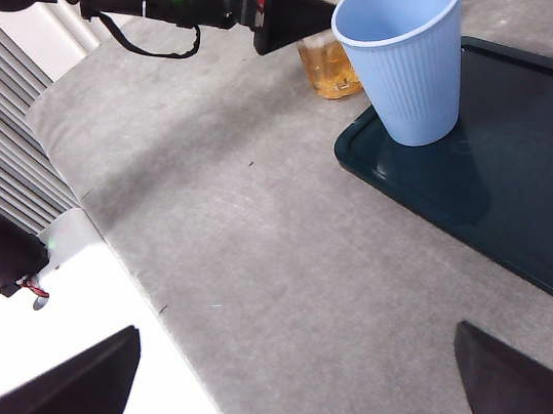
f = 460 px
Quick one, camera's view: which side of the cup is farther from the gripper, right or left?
right
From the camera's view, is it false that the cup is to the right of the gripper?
no
